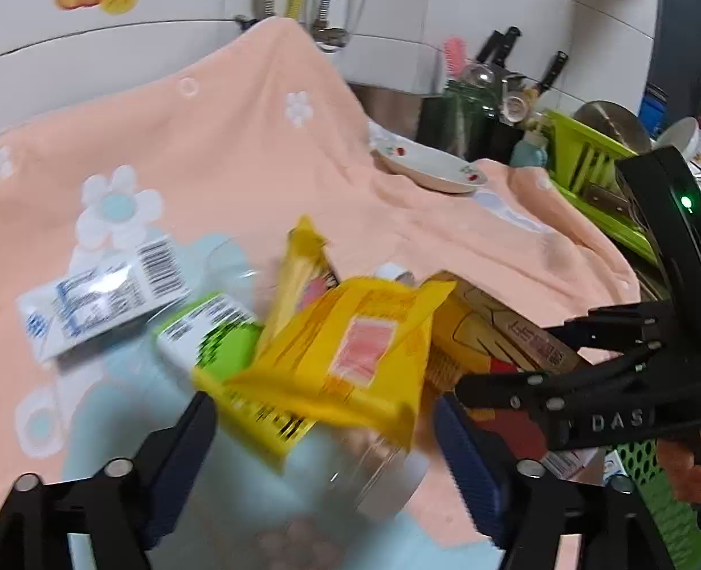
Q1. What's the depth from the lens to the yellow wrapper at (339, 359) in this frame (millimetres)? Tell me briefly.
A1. 138 millimetres.

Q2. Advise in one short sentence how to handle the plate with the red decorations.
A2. Grip it gently by the rim and keep it level so it doesn't slip or break.

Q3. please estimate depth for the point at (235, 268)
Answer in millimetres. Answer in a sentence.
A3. It's about 290 millimetres away.

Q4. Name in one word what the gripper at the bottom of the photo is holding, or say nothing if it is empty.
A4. Nothing

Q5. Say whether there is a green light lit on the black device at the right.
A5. Yes, it's lit.

